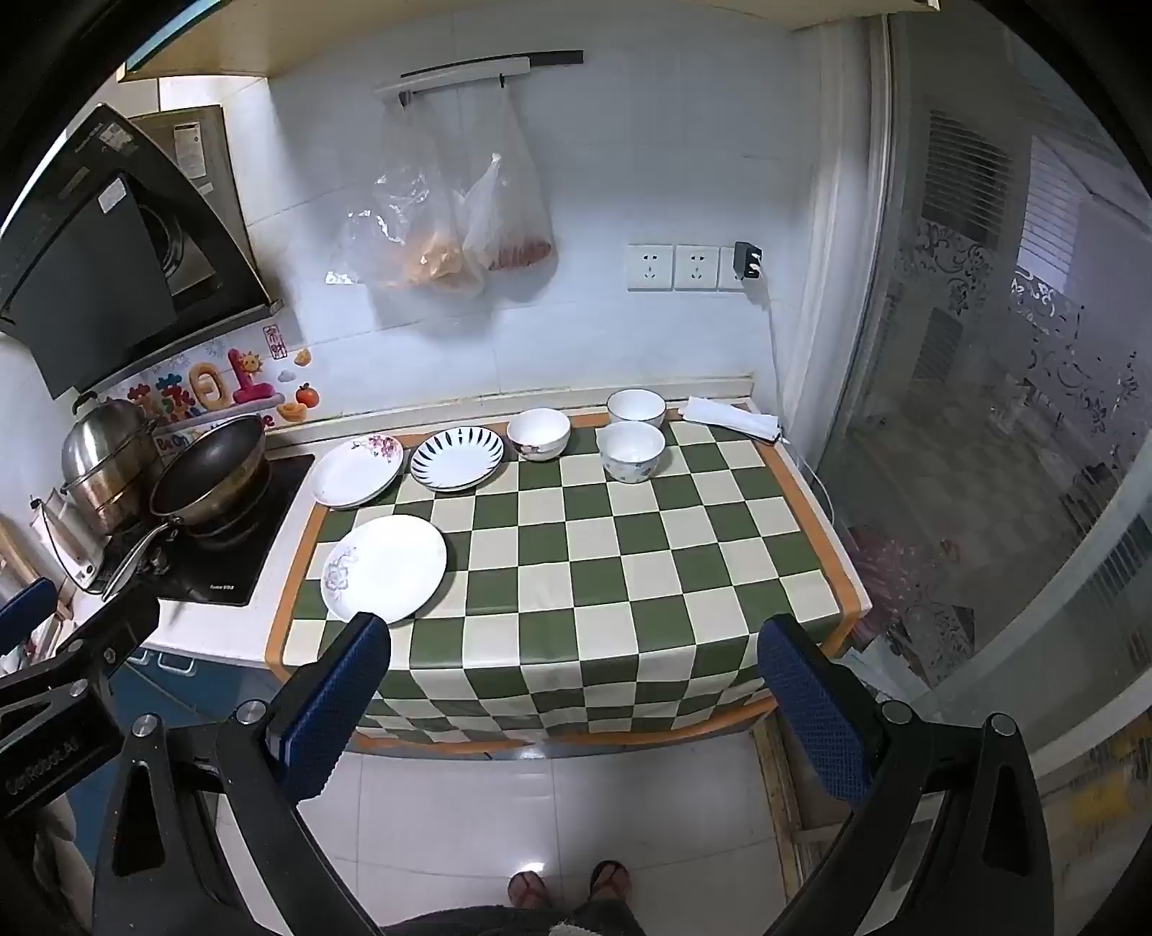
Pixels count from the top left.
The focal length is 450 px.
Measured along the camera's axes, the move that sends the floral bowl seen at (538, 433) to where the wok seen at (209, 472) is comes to 72.3cm to the left, 6.5cm down and 6.9cm back.
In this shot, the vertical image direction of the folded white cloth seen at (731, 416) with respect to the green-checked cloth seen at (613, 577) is up.
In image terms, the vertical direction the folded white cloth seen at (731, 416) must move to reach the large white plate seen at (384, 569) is down.
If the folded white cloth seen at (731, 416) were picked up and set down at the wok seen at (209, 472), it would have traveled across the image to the left.
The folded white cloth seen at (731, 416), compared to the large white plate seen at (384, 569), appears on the right side in the image.
